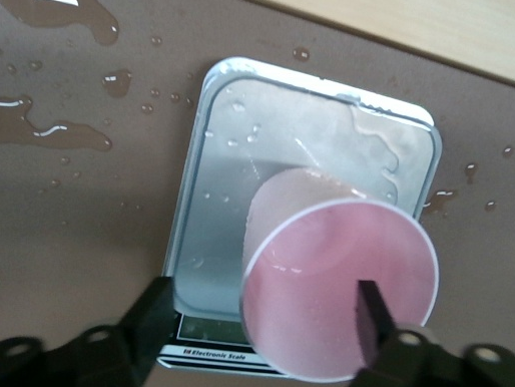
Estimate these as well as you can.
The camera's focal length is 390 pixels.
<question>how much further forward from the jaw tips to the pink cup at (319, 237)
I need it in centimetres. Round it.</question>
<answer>7</answer>
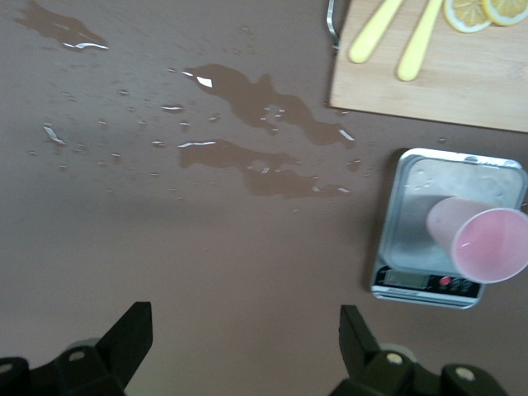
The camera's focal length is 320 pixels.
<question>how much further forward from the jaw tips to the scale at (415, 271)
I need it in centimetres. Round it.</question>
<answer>25</answer>
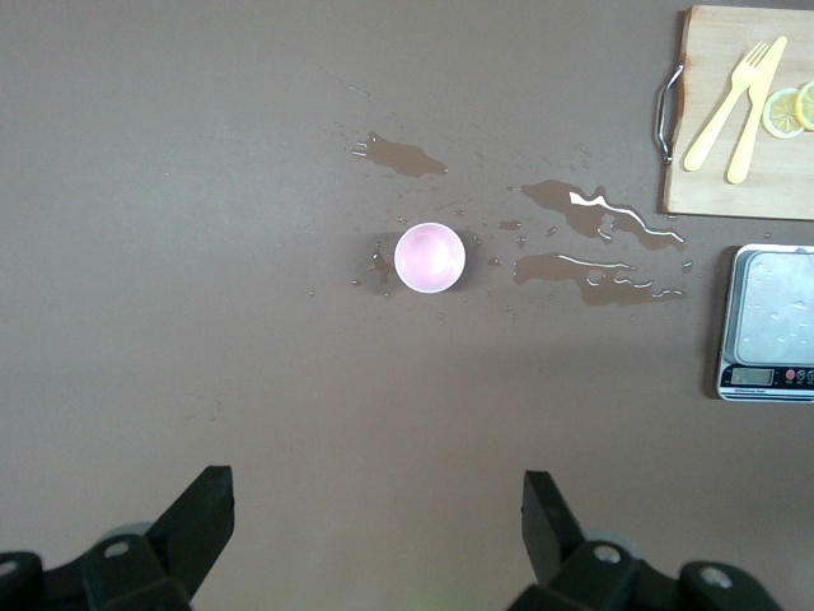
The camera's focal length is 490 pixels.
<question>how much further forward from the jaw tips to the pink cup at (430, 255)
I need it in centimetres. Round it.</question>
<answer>42</answer>
